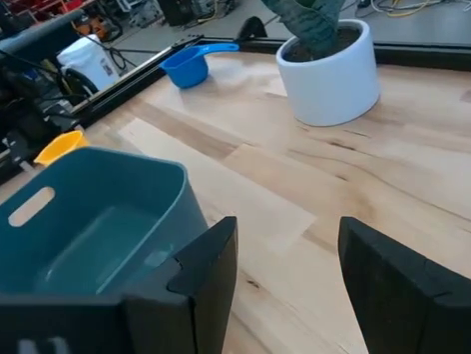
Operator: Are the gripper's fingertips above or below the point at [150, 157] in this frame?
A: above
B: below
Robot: B: below
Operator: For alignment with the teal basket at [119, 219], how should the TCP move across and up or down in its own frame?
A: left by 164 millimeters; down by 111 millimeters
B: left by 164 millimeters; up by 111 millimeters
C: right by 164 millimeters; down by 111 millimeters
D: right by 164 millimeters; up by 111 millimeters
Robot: A: left by 164 millimeters; down by 111 millimeters
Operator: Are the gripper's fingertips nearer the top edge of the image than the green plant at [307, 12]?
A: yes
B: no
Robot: B: no
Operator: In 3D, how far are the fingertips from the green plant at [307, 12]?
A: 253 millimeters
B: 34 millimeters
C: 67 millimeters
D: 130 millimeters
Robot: A: 253 millimeters
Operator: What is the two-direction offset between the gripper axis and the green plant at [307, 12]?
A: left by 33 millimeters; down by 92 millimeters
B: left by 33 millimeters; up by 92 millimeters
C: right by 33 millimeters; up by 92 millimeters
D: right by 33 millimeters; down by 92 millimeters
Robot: C: right by 33 millimeters; up by 92 millimeters
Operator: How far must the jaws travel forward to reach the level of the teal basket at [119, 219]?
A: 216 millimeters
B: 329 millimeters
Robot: A: 216 millimeters
